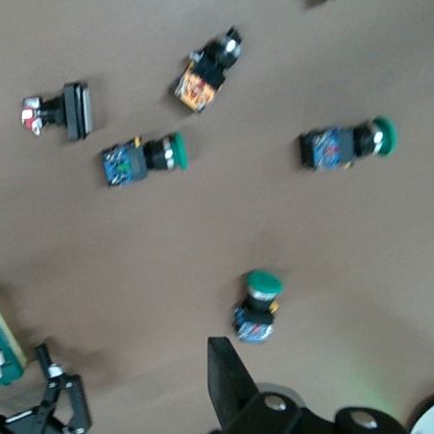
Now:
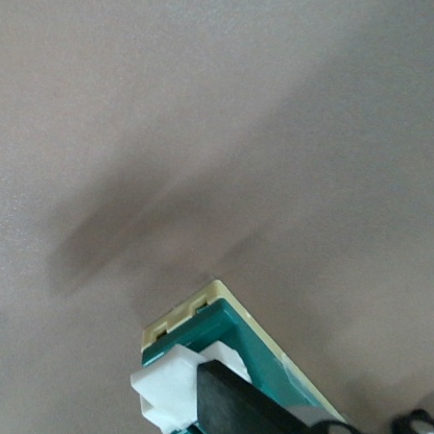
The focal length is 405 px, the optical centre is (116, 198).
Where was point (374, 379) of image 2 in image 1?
[31, 329]
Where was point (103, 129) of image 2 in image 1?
out of view
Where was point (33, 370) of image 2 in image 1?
out of view
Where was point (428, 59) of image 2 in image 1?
[68, 227]
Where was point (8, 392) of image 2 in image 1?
out of view
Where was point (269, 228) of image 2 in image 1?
[4, 266]
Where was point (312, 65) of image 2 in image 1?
[31, 216]
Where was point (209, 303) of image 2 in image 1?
out of view
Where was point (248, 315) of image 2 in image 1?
out of view
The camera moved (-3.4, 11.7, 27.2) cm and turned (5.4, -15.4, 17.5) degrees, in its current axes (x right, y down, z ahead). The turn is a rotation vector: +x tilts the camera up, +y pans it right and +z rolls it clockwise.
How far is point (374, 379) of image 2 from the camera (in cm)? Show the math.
Same point in image 1: (31, 329)
Lens distortion: small
Corrected for the turn = (31, 329) rotated by (-5.4, 15.4, -17.5) degrees = (189, 375)
Parallax in x = 189 - 374 = -185 px
Pixels from centre = 189 - 116 = 73 px
Depth = (focal length · move right - pixels from centre · move ahead) / parallax = (405 · (-3.4) - 73 · 27.2) / (-185) = (-1377 - 1985.6) / (-185) = -3362.6 / (-185) = 18.2 cm
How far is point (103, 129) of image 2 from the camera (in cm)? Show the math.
Same point in image 1: out of view, so can't triangulate
Estimated depth ≈ 16.8 cm
